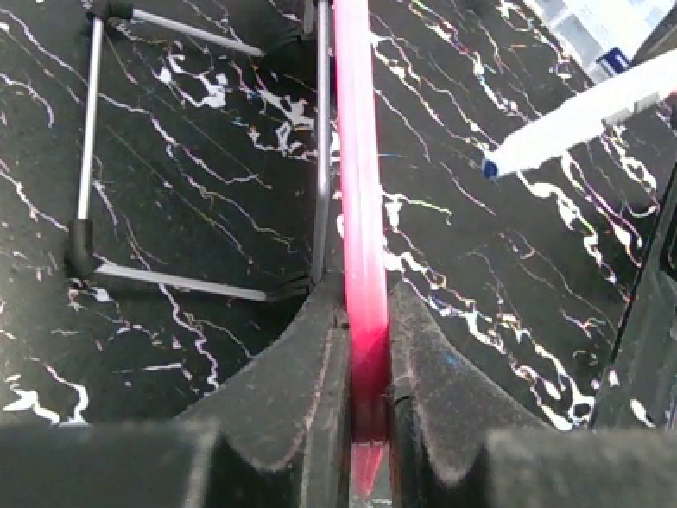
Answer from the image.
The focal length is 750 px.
distance to the spot at (541, 90) minus distance to the spot at (289, 273) ... 174 millimetres
the spot at (0, 194) observed depth ... 347 millimetres
farther object (the spot at (121, 277) | the spot at (574, 320)) ... the spot at (574, 320)
the spot at (404, 168) depth estimate ... 483 millimetres
depth of the spot at (87, 189) ... 367 millimetres
